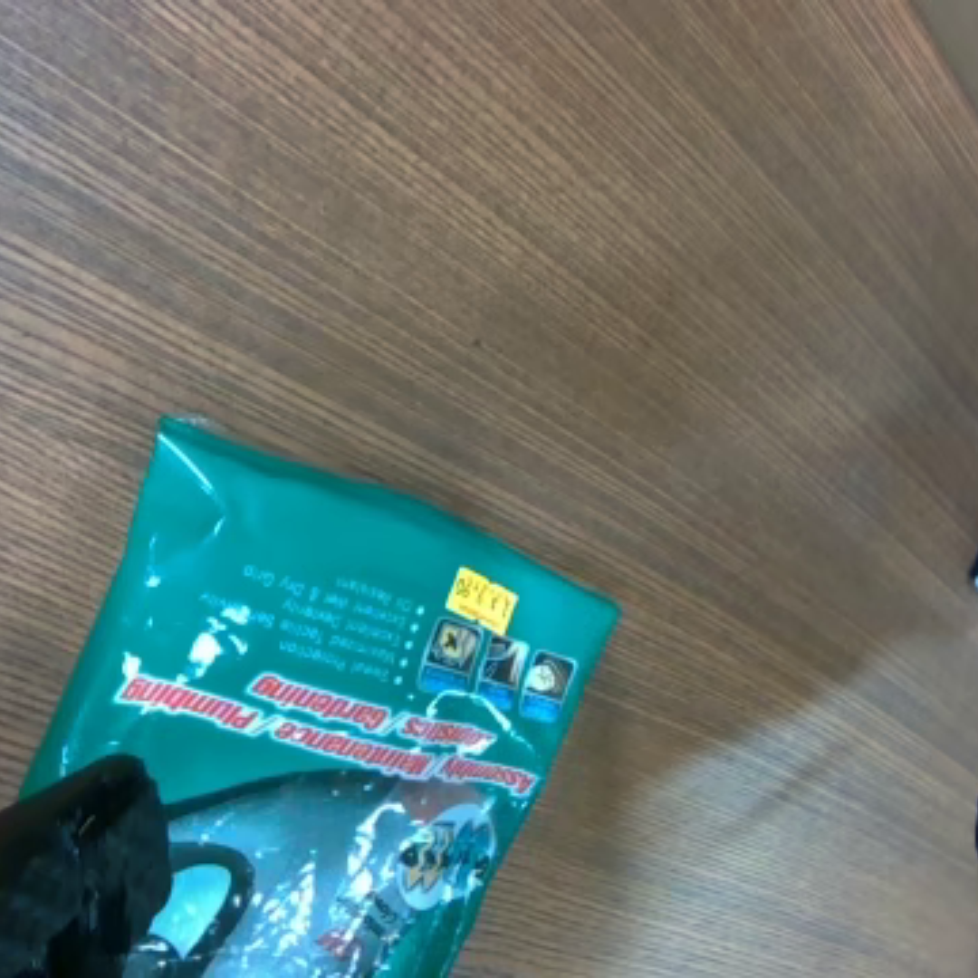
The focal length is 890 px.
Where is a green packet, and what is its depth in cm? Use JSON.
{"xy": [340, 661], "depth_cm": 21.9}
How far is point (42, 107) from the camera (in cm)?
18.2
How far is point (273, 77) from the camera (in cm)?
20.7
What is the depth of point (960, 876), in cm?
44.6
